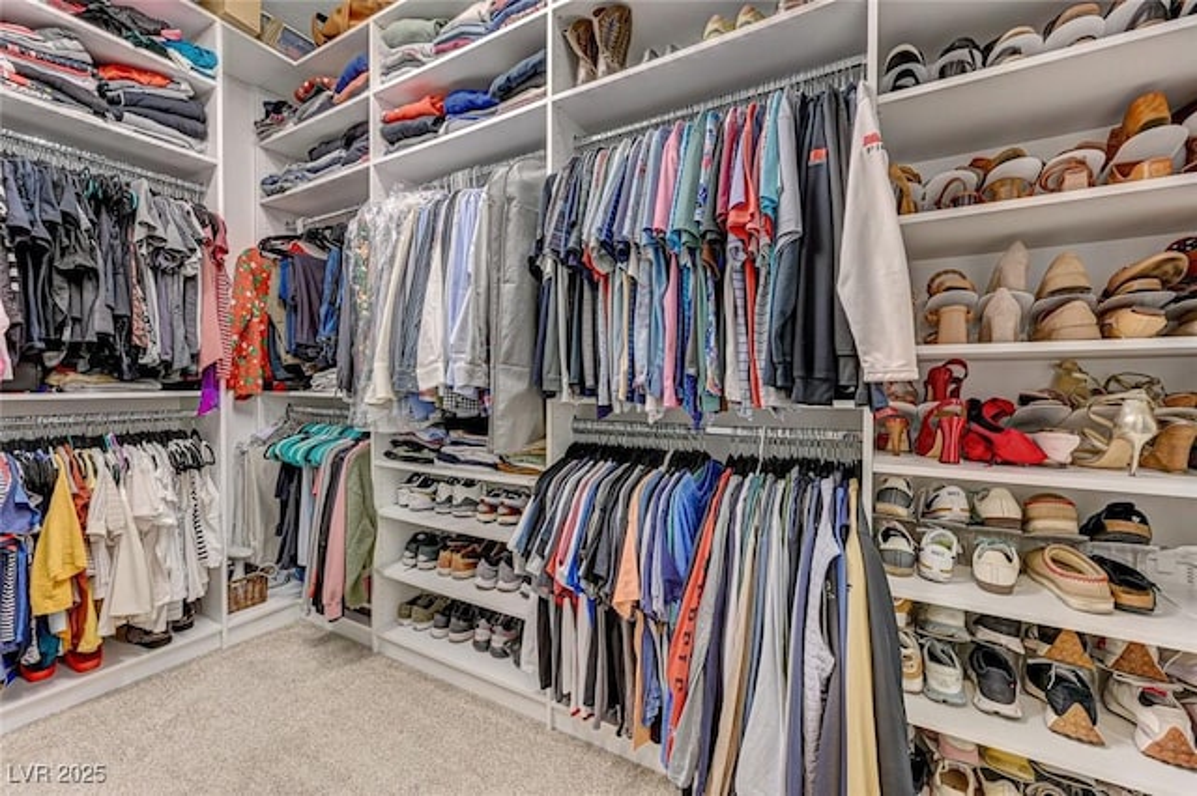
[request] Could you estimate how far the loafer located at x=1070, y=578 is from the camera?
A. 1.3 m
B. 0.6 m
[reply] A.
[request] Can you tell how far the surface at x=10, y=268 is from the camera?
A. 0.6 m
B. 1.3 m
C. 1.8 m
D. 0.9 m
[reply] C.
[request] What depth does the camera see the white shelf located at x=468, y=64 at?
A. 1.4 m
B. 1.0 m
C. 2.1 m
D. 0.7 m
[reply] C.
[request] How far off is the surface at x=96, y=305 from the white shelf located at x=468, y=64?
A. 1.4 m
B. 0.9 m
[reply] A.
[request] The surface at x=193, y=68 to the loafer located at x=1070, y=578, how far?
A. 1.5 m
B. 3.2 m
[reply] B.
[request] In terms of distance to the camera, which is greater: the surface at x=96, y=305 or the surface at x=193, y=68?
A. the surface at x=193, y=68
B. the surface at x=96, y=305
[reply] A.
